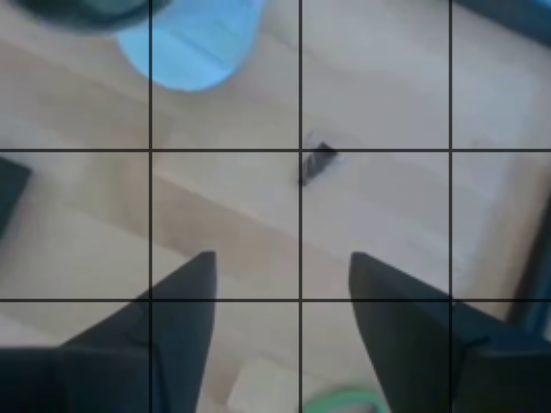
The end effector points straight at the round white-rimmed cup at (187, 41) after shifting 6.4 cm to the left and 7.4 cm up.
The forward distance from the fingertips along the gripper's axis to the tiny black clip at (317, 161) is 19.7 cm.
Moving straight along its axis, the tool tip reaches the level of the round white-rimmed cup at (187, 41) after 21.9 cm.
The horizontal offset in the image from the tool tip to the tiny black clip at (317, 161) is 3.8 cm to the right.
